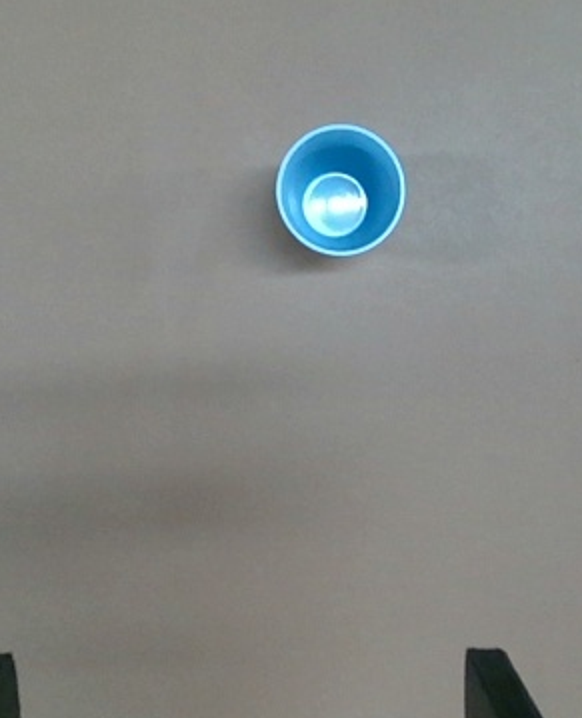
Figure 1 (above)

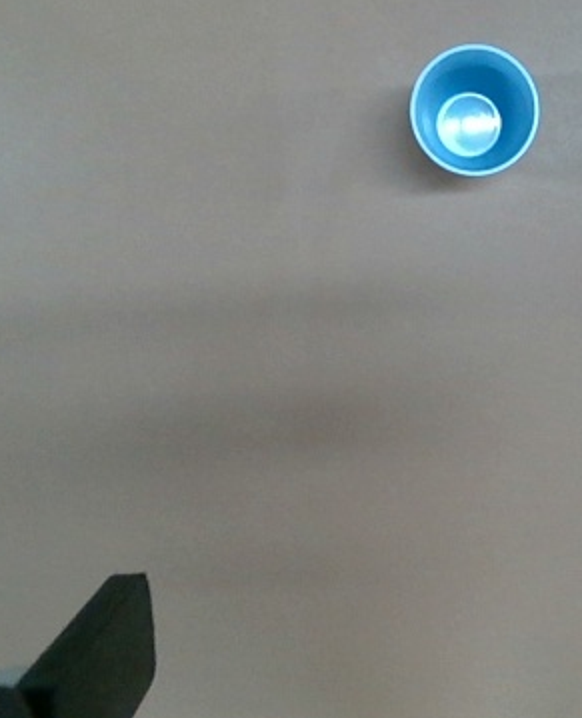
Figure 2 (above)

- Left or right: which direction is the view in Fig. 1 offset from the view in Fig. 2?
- right
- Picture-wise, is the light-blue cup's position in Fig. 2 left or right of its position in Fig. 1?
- right
